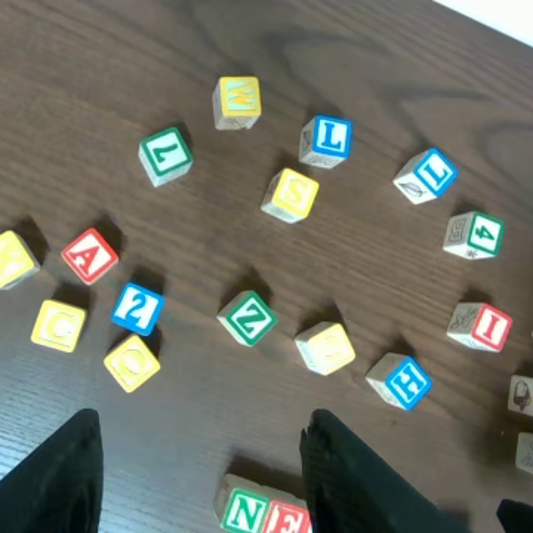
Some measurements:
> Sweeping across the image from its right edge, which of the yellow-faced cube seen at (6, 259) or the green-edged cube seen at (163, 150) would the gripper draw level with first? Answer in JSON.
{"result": "the green-edged cube"}
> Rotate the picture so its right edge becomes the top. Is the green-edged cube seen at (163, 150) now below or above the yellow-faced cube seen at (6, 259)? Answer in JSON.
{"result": "above"}
